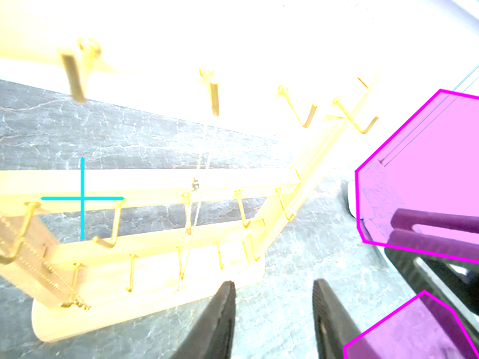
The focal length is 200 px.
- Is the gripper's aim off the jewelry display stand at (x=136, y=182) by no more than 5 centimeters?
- No
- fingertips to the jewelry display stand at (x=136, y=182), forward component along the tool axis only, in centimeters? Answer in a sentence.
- That'd be 5.4 centimeters.
